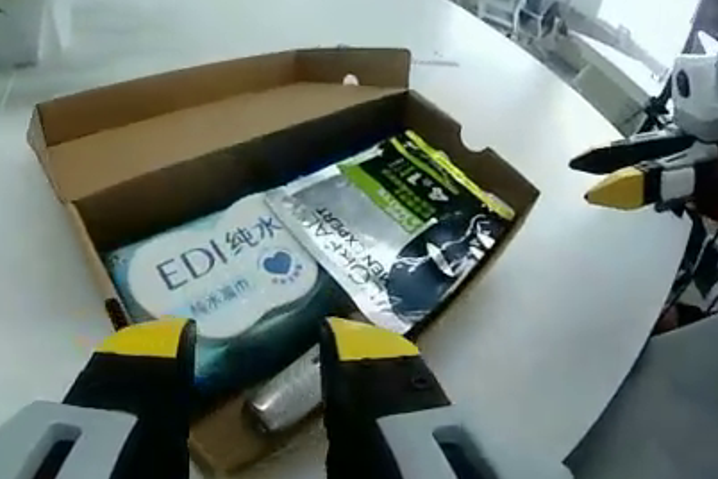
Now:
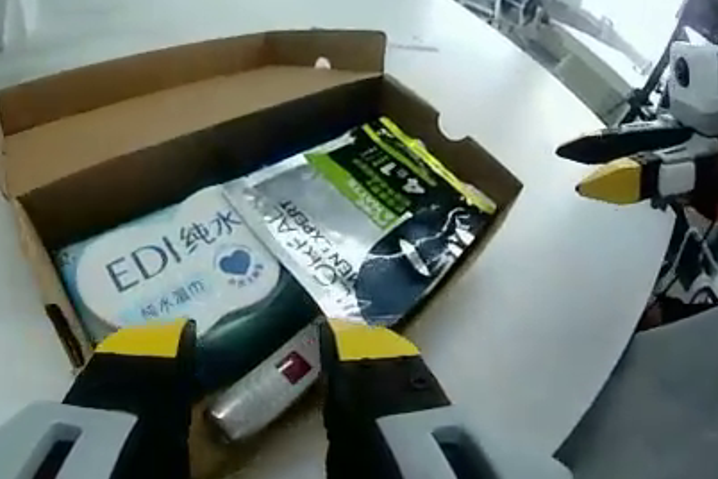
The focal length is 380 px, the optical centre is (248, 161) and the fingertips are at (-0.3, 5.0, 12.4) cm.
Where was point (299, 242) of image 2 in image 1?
[335, 244]
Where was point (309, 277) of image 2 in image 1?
[346, 277]
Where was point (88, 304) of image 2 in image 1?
[139, 302]
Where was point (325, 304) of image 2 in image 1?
[361, 301]
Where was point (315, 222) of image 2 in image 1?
[349, 227]
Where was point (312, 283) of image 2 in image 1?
[348, 281]
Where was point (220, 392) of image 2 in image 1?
[260, 385]
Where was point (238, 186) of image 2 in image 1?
[278, 194]
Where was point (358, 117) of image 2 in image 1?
[385, 130]
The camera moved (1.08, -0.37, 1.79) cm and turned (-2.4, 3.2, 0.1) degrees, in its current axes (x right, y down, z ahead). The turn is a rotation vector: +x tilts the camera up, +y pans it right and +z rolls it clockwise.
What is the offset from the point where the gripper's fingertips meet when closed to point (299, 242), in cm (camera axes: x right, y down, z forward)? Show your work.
Same point in image 1: (335, 244)
Lens distortion: too large to triangulate
Depth by eye: about 19.4 cm
Right of the camera = (x - centre x) * depth / focal length = (299 - 248) * 19.4 / 380 = 2.6 cm
Down from the camera = (y - centre y) * depth / focal length = (242 - 161) * 19.4 / 380 = 4.1 cm
Offset = (right, down, depth) - fingertips = (2.6, 4.1, 19.4) - (-0.3, 5.0, 12.4) = (2.9, -0.9, 7.0) cm
If I closed now, would that point be between the fingertips? no
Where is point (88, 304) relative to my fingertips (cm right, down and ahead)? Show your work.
Same point in image 1: (139, 302)
Lens distortion: too large to triangulate
Depth by eye: about 15.9 cm
Right of the camera: about -7.6 cm
Down from the camera: about 6.8 cm
Offset = (right, down, depth) - fingertips = (-7.6, 6.8, 15.9) - (-0.3, 5.0, 12.4) = (-7.3, 1.8, 3.5) cm
If I closed now, would that point be between the fingertips? no
